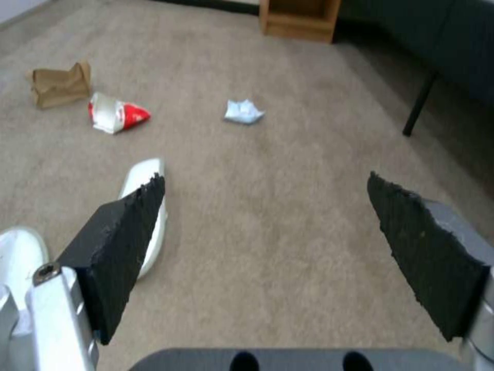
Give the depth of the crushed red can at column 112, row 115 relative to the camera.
68.6 centimetres.
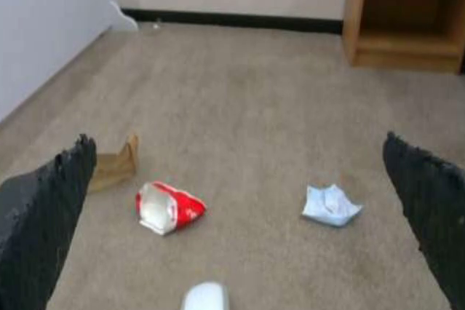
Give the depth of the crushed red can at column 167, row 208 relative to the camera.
78.1 centimetres.
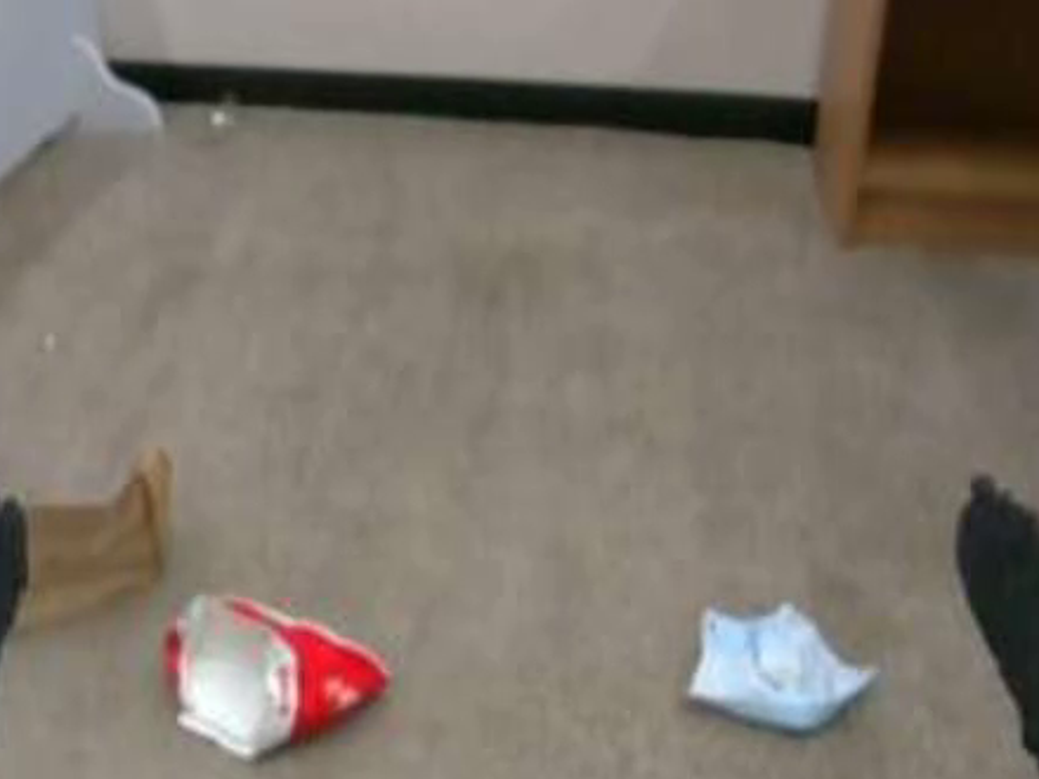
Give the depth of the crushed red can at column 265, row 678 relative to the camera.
80.7 centimetres.
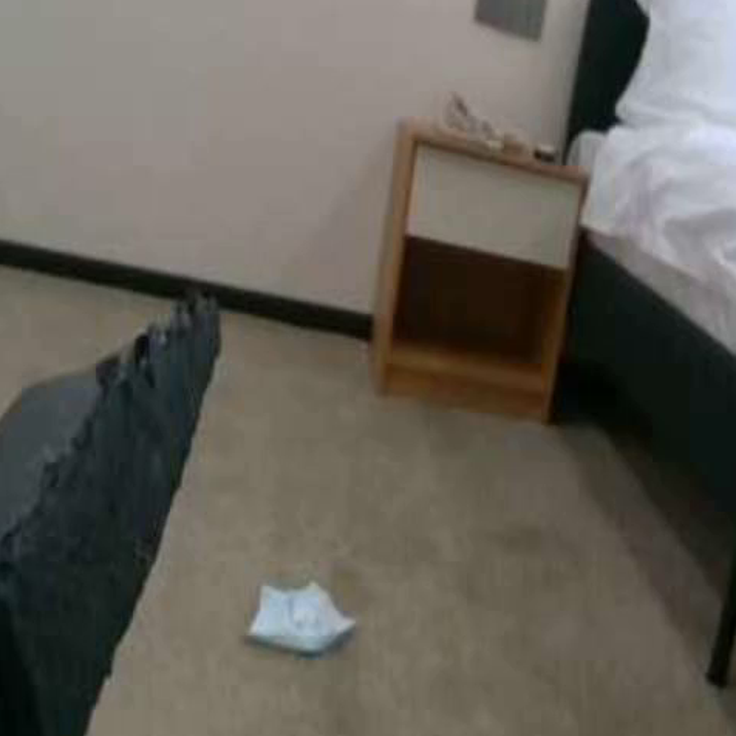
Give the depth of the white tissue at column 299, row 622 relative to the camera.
93.7 centimetres.
